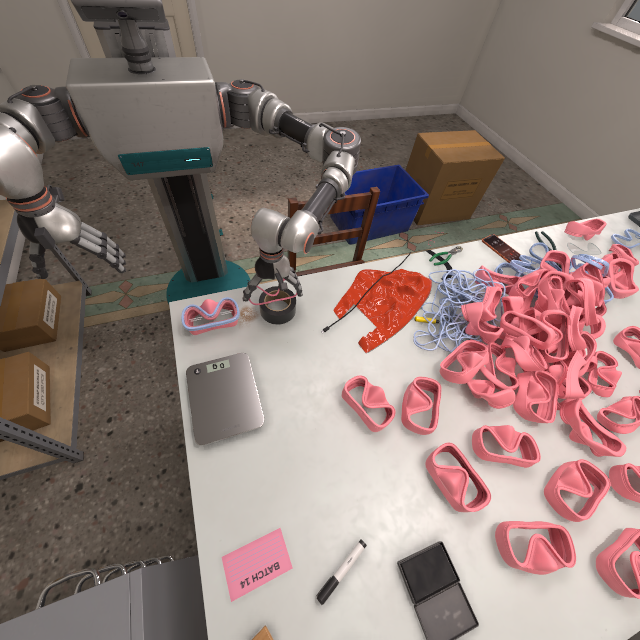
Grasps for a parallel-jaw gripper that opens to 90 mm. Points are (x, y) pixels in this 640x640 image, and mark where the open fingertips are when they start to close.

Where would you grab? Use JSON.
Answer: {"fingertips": [[335, 561], [350, 580]]}

